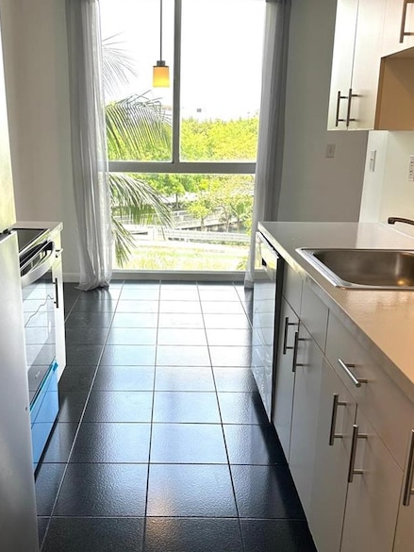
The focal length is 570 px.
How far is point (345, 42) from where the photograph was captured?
113 inches

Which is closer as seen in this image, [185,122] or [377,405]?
[377,405]

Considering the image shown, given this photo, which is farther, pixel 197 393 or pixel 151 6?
pixel 151 6

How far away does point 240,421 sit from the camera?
9.29 ft

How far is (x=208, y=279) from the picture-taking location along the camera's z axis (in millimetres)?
5594

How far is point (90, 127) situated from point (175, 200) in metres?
1.05

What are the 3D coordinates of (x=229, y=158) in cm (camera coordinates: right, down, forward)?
(20, -107, 534)

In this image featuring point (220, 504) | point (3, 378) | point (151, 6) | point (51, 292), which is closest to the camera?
point (3, 378)

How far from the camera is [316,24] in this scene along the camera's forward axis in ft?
16.6

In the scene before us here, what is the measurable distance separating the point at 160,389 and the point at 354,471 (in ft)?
5.96

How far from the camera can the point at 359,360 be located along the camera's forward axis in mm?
1455

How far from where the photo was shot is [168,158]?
533 centimetres

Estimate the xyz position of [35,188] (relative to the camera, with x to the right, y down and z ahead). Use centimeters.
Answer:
(-157, -80, 521)

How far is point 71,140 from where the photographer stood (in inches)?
198

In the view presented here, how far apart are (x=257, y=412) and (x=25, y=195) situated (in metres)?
3.13

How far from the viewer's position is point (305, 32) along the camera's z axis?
5.07 m

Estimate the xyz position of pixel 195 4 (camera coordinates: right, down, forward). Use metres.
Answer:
(-0.10, -2.35, 5.08)

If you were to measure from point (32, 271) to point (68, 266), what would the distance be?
3.19 m

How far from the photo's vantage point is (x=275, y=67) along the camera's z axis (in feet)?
16.3

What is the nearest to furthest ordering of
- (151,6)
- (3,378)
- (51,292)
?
(3,378), (51,292), (151,6)

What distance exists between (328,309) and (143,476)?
113cm

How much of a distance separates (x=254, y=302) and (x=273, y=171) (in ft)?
7.33
